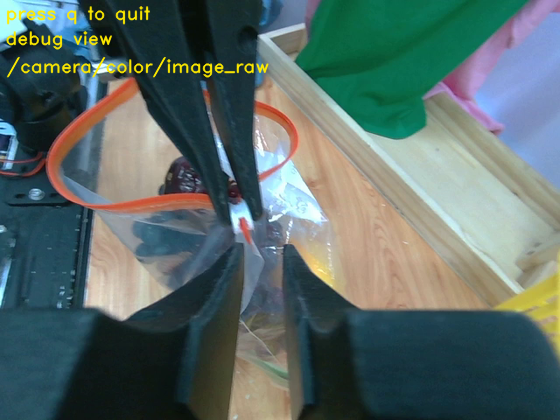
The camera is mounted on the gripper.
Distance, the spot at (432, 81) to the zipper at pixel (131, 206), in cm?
Going straight from the spot at (432, 81) to the zipper at pixel (131, 206) covers 53.3 centimetres.

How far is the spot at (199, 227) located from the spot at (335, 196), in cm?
The straight-line distance between the spot at (199, 227) and the spot at (335, 196) is 33.4 centimetres.

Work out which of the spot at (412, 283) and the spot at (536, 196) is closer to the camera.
Of the spot at (412, 283) and the spot at (536, 196), the camera is closer to the spot at (412, 283).

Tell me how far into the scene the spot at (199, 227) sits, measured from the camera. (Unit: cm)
As far as I can tell, the spot at (199, 227) is 19.4 centimetres from the camera.

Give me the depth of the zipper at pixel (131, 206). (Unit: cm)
The image puts the zipper at pixel (131, 206) at a depth of 18.3 centimetres.

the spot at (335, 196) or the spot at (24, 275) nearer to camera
Checking the spot at (335, 196) against the spot at (24, 275), the one with less depth is the spot at (24, 275).

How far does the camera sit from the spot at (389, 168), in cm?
The spot at (389, 168) has a depth from the camera of 48.4 centimetres.

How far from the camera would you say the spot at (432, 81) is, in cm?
Looking through the camera, the spot at (432, 81) is about 54.8 centimetres away.

